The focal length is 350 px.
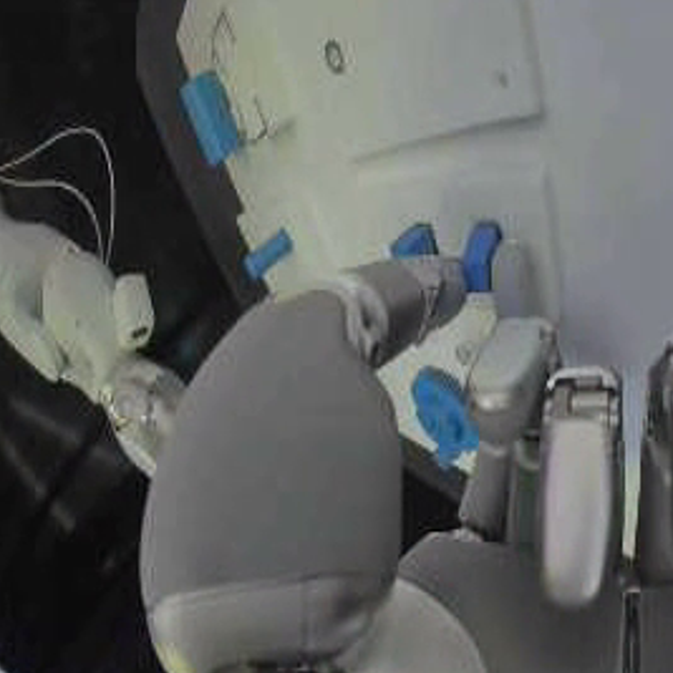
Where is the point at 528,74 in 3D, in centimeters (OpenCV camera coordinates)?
(5.2, -6.4, 7.9)

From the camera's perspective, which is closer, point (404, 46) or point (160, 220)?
point (404, 46)

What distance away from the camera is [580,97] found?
74 millimetres

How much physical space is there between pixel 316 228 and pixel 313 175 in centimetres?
3.3

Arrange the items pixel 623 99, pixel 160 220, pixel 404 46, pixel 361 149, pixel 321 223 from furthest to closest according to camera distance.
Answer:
pixel 160 220 → pixel 321 223 → pixel 361 149 → pixel 404 46 → pixel 623 99

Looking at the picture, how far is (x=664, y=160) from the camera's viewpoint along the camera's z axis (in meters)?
0.06

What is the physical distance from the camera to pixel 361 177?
0.17 meters

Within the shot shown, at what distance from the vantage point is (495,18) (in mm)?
78

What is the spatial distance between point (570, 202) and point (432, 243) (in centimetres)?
6.2

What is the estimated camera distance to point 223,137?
0.25m

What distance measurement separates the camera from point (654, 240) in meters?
0.07

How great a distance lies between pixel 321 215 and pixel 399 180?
0.08 m

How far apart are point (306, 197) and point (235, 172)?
11.9 cm

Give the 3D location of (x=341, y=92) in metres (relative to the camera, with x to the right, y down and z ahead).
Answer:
(-0.002, -0.089, 0.145)

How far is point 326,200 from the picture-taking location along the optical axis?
8.06 inches

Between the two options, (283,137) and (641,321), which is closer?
(641,321)

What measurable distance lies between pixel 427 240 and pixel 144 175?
57.6 centimetres

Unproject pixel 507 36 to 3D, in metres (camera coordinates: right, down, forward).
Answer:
(0.045, -0.073, 0.078)

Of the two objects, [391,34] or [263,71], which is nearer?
[391,34]

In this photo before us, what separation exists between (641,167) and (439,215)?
82mm

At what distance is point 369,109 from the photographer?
0.14 m

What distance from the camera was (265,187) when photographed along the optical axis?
26.5 cm

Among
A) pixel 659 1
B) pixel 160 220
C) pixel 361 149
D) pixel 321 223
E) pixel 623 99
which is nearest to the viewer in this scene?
pixel 659 1
